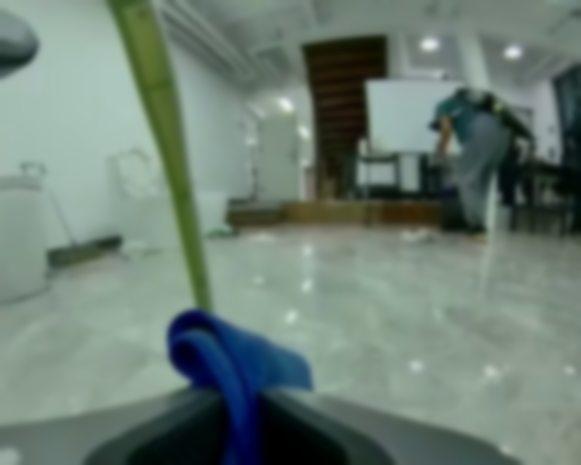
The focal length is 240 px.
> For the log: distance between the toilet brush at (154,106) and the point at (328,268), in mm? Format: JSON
{"answer_mm": 919}
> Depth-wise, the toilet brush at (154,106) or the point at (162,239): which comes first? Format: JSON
{"answer": "toilet brush at (154,106)"}
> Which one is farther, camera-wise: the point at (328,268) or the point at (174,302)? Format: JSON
{"answer": "point at (328,268)"}
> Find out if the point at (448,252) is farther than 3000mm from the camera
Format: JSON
{"answer": false}
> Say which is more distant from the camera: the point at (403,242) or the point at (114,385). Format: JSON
{"answer": "point at (403,242)"}
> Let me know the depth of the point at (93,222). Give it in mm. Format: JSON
{"answer_mm": 1570}
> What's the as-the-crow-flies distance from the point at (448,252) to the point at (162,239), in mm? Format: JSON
{"answer_mm": 1726}
